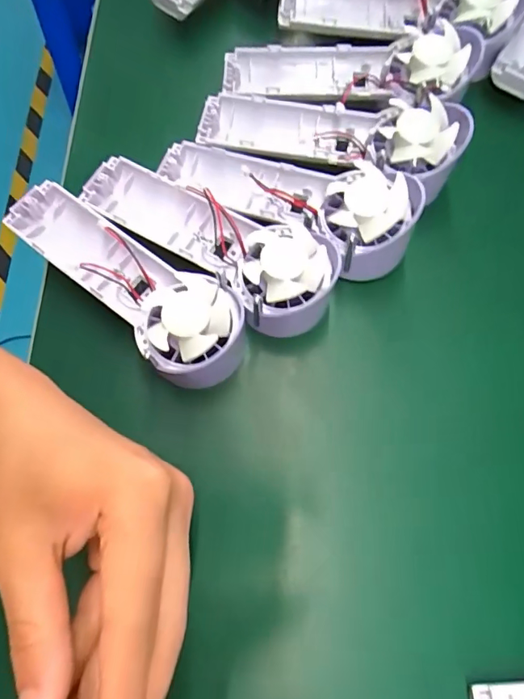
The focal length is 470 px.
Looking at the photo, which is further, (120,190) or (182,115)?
(182,115)

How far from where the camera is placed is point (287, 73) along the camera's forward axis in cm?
34.6

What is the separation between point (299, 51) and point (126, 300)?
0.230m

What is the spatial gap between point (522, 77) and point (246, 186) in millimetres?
221

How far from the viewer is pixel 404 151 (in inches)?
12.10

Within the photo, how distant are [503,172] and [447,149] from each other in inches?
5.16

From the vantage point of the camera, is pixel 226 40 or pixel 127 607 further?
pixel 226 40

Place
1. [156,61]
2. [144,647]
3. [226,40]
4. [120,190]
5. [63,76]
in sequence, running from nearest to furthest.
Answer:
[144,647]
[120,190]
[226,40]
[156,61]
[63,76]

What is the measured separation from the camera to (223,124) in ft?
1.088

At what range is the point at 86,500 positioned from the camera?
0.556ft

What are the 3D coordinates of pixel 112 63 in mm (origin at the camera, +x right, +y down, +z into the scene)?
(-179, -343, 567)

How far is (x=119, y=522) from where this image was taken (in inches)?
6.56

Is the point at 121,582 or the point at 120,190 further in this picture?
the point at 120,190

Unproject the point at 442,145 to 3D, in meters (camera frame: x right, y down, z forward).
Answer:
(0.116, -0.131, 0.302)

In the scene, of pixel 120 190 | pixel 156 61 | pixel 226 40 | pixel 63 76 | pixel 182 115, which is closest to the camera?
pixel 120 190

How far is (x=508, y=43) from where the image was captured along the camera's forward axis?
0.349m

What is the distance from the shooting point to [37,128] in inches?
46.84

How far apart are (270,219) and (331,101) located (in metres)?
0.101

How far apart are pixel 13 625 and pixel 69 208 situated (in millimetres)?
239

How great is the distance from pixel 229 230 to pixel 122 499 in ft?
0.623

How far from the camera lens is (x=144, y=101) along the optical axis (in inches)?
24.22

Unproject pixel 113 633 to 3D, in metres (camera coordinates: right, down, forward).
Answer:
(-0.049, 0.094, 0.157)

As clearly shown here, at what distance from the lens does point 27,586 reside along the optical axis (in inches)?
6.46
